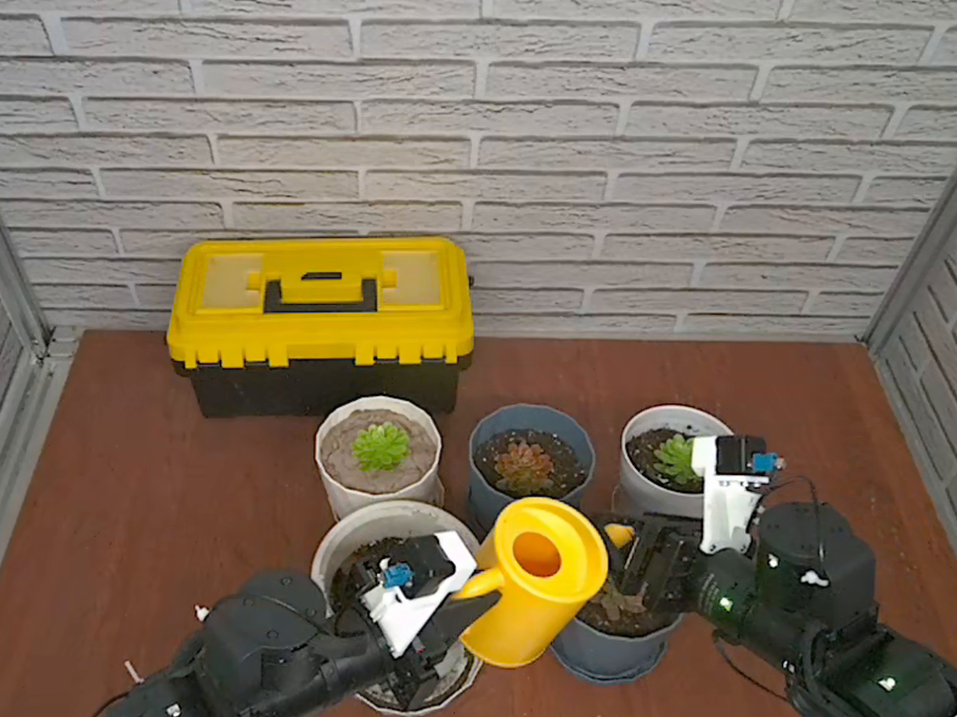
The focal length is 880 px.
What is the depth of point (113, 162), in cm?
105.4
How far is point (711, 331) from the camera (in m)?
1.264
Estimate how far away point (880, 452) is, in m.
1.118
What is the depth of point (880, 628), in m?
0.597
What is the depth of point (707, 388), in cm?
118.5
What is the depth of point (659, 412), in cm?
100.2
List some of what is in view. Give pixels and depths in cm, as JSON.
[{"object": "yellow black plastic toolbox", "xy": [262, 327], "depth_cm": 101.7}]
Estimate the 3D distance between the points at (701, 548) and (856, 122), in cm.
63.2
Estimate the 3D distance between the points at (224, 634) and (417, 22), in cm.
68.6
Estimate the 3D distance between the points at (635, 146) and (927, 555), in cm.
58.6
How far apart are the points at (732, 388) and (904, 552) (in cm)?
29.4
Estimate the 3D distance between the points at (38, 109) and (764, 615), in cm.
91.6
